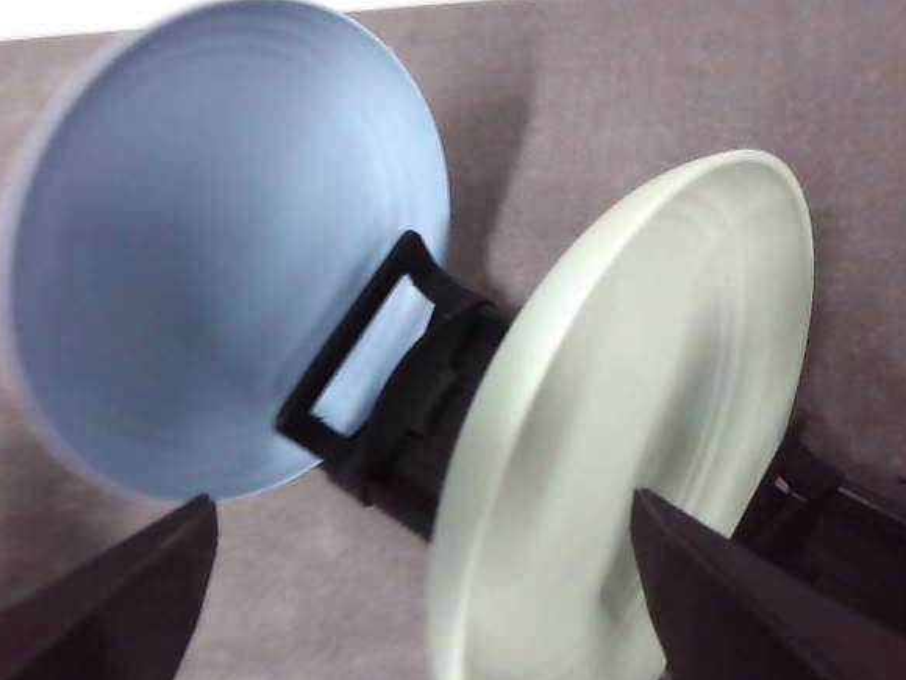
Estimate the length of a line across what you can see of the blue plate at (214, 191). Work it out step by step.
Physical size ≈ 19.0 cm
Edge pixels: (72, 465), (347, 18)
Apparent size = √((347 - 72)² + (465 - 18)²) = 525 px
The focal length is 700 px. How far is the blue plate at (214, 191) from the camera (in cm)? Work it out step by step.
Depth = focal length · physical size / apparent size = 700 · 19.0 / 525 = 25.3 cm
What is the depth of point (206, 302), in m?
0.289
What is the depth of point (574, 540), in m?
0.236
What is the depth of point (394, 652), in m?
0.320
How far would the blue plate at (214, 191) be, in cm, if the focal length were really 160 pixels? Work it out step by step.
Depth = focal length · physical size / apparent size = 160 · 19.0 / 525 = 5.8 cm
